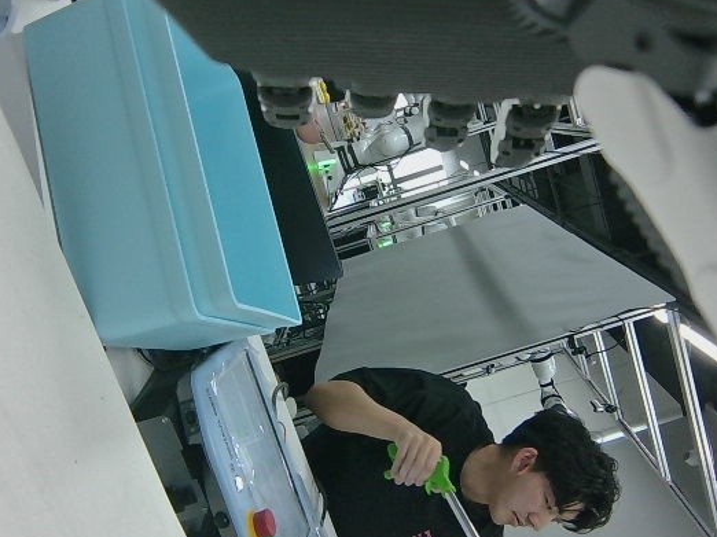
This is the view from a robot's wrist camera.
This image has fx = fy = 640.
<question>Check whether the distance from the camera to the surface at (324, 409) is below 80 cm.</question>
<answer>no</answer>
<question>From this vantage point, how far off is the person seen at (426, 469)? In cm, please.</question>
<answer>approximately 107.0 cm</answer>
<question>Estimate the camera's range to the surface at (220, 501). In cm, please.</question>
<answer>approximately 66.5 cm</answer>
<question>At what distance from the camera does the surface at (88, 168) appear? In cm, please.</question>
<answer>approximately 55.3 cm</answer>
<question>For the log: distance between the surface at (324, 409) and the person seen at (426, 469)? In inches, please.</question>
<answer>approximately 8.7 in</answer>
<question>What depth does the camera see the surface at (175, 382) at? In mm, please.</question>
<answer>approximately 689 mm</answer>
